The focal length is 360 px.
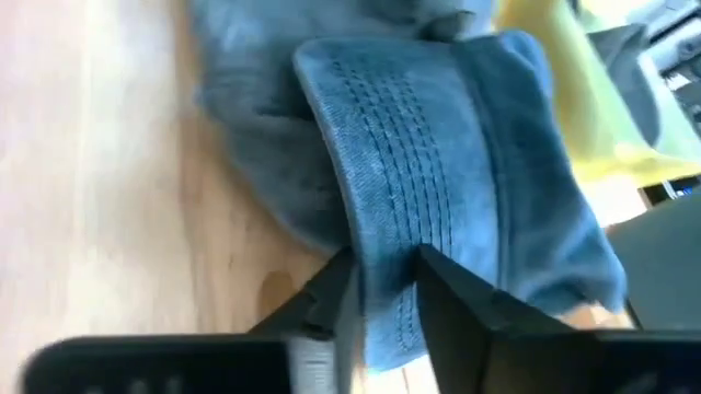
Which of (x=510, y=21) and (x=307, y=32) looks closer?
(x=307, y=32)

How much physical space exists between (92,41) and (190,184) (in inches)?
2.99

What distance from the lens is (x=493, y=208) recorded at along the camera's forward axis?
4.76 inches

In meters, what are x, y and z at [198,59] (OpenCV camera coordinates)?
(-0.078, -0.069, 0.174)

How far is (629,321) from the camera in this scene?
0.284 metres

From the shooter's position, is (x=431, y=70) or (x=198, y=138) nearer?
(x=431, y=70)

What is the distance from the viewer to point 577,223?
122 mm

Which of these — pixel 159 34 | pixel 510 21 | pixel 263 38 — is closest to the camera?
pixel 263 38

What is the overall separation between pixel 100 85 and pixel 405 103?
126mm

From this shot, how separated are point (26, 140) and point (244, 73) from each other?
0.258ft

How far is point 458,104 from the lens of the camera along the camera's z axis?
0.123 meters

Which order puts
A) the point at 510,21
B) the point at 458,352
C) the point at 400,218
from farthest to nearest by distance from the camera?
the point at 510,21 → the point at 400,218 → the point at 458,352

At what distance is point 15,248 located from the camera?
10.9cm

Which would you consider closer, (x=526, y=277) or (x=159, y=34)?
(x=526, y=277)

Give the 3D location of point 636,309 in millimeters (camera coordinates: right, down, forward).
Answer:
(226, 90, 283)

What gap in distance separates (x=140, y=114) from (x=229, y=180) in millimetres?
45

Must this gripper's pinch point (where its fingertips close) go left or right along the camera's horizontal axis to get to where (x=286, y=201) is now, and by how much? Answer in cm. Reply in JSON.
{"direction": "left", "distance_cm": 3.7}

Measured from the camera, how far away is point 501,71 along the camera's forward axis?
0.425ft

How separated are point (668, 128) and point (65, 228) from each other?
0.533 m

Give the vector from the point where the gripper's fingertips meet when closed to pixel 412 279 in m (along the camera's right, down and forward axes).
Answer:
(0.007, 0.008, 0.004)

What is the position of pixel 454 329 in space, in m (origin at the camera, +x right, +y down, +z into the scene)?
(0.020, 0.027, 0.072)

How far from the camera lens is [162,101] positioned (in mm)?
155

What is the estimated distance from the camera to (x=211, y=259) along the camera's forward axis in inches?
5.45

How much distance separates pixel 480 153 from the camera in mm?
122

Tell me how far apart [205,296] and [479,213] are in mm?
103

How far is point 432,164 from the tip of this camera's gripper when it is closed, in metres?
0.032

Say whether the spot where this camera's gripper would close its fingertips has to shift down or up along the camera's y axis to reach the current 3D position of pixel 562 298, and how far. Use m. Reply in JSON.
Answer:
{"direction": "down", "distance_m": 0.020}
